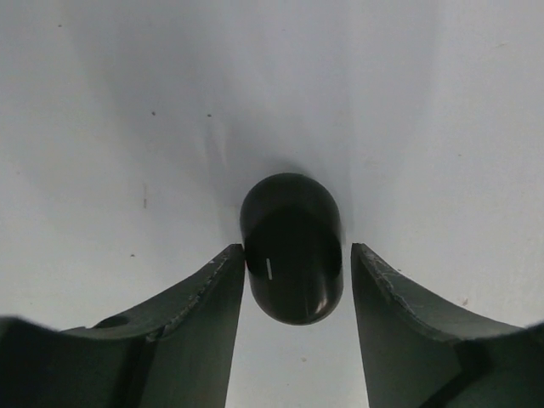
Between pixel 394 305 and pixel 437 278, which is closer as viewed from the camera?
pixel 394 305

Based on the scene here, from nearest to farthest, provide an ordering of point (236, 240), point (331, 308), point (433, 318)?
1. point (433, 318)
2. point (331, 308)
3. point (236, 240)

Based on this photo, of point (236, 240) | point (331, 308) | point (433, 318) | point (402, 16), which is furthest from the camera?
point (236, 240)

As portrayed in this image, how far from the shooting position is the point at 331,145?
0.460ft

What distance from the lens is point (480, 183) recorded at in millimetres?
133

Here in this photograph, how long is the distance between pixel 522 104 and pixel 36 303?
0.256 metres

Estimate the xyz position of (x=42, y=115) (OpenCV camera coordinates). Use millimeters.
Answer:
(-98, -38, 164)

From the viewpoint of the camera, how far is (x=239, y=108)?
143 millimetres

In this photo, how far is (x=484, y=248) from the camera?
14.3cm

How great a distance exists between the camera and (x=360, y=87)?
0.129m

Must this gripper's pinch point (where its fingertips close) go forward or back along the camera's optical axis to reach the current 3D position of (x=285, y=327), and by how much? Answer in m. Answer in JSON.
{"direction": "forward", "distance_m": 0.035}

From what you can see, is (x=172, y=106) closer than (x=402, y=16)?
No

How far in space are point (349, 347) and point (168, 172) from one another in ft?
0.396

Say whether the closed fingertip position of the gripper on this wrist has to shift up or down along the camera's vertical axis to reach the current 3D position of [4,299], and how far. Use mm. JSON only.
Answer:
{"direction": "down", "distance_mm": 36}

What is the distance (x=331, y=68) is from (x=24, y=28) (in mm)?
121

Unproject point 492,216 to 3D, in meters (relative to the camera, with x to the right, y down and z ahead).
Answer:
(0.087, 0.005, 0.137)

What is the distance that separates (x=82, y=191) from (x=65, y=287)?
2.51 inches

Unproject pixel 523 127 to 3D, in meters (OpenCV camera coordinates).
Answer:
(0.089, -0.027, 0.122)

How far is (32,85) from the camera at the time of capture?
15.9 centimetres

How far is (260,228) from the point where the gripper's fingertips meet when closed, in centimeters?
2.2

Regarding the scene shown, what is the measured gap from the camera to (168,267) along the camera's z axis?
184 millimetres

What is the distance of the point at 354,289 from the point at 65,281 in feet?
0.518

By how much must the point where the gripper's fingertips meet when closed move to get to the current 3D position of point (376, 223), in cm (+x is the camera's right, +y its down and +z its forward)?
(3.3, -1.1, 0.0)

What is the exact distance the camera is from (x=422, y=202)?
14.1cm

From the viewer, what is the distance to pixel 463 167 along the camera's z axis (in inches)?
5.19

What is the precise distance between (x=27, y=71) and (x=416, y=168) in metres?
0.162

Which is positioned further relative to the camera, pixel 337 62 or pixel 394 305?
pixel 337 62
